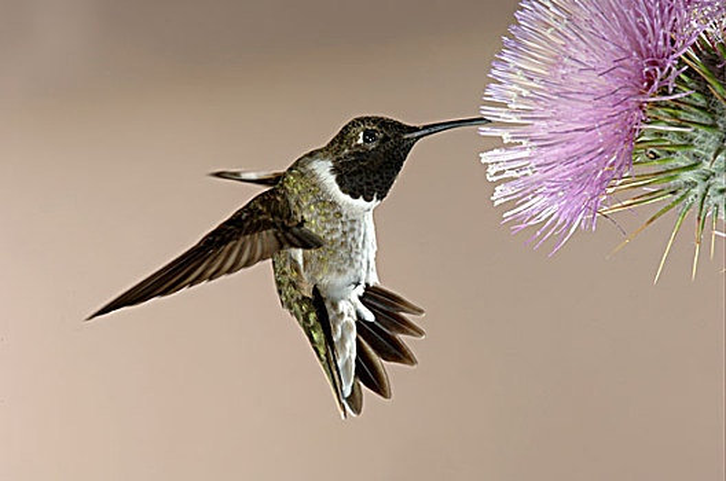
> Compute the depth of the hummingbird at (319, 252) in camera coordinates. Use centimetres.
30.9
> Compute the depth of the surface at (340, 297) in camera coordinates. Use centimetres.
31.7
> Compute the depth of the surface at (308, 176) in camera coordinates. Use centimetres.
31.1
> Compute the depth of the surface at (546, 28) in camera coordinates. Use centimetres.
22.4
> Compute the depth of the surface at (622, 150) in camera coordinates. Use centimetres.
21.5
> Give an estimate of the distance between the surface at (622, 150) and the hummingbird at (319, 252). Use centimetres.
10.7
